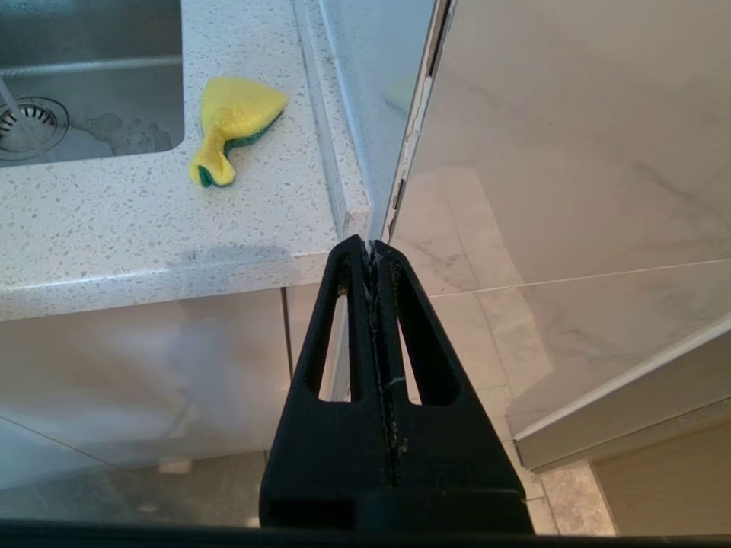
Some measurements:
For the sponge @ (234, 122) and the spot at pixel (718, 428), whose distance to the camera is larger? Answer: The farther one is the spot at pixel (718, 428).
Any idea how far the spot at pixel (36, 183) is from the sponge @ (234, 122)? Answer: ~14.3 cm
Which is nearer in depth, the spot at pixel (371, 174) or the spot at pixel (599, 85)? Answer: That's the spot at pixel (599, 85).
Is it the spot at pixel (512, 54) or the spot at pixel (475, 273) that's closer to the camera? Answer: The spot at pixel (512, 54) is closest.
